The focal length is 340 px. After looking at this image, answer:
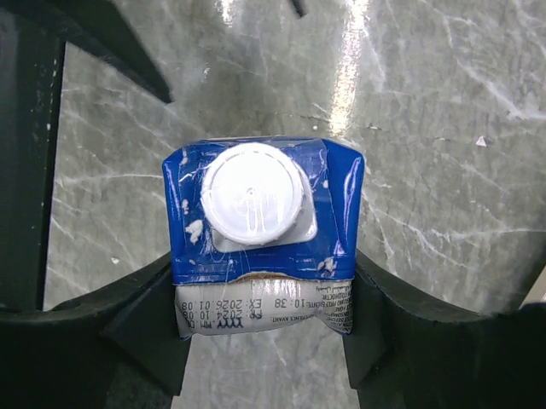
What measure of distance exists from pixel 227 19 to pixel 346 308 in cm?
30.5

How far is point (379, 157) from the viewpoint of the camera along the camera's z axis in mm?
325

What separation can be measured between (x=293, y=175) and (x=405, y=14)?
0.295m

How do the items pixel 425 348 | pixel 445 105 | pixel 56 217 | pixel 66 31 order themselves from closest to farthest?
pixel 425 348 → pixel 66 31 → pixel 445 105 → pixel 56 217

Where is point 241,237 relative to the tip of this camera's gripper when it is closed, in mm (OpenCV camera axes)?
(-5, -9, -55)

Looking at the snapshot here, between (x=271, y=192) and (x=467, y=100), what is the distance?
0.301 m

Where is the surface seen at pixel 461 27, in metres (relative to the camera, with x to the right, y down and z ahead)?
(0.169, -0.163, 0.309)

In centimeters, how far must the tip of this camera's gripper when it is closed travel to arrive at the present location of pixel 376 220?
20.9

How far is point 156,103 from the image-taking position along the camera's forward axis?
0.328 meters

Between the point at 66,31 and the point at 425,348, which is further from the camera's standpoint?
the point at 66,31

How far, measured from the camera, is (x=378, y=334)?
0.250 feet

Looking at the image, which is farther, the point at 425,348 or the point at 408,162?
the point at 408,162

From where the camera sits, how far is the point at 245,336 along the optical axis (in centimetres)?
35.0

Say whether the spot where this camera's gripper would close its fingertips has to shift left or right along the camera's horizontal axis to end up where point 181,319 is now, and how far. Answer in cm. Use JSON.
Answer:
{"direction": "left", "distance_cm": 2.5}

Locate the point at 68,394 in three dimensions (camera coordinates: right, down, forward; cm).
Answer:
(-3.7, 3.4, 5.9)

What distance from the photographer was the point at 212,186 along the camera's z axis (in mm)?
96

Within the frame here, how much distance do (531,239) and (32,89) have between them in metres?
0.515

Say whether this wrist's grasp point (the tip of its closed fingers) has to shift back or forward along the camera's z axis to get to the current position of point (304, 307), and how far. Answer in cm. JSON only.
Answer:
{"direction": "back", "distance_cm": 4.6}

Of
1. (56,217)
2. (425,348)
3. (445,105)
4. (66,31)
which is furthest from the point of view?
(56,217)

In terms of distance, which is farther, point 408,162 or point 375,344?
point 408,162

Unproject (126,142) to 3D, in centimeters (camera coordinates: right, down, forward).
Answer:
(-15.2, -6.0, 33.3)

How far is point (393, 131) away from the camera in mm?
322

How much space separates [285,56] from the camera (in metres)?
0.318

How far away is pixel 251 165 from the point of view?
0.317 ft

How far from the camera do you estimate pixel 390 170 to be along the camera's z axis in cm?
32.6

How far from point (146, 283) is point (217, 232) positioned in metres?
0.025

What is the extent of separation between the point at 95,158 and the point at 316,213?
1.012 feet
